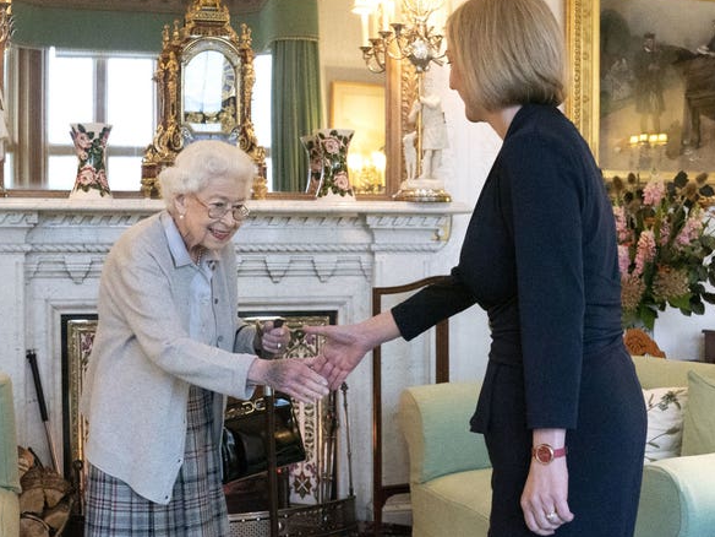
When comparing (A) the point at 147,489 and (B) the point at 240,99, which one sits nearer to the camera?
(A) the point at 147,489

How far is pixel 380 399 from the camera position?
4.36 metres

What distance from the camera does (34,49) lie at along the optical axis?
4.24 m

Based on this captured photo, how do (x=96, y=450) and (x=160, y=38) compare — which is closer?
(x=96, y=450)

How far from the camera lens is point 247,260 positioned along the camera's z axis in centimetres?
441

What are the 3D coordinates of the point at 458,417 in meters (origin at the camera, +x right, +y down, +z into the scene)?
(0.36, 0.54, 3.67)

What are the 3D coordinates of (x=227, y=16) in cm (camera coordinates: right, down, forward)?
(-55, -107, 434)

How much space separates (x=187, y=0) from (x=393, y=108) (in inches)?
39.7

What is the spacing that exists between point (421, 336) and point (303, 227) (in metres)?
0.72

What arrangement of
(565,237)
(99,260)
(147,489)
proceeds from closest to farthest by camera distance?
(565,237) → (147,489) → (99,260)

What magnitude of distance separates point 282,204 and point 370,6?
3.24 ft

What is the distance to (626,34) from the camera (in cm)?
492

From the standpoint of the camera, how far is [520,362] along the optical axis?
161 cm

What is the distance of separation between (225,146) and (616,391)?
1.28 meters

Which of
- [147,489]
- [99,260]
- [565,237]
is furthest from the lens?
[99,260]

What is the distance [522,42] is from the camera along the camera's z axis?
5.38 ft

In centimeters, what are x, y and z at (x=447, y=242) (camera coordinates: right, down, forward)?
(41, -12, 466)

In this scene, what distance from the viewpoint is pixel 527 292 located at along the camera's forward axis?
1.53m

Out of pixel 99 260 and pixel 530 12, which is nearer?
pixel 530 12

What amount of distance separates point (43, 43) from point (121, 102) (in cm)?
39

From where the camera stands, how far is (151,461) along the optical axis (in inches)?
92.8

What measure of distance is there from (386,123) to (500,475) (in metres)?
3.11

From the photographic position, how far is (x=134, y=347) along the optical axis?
7.99 feet
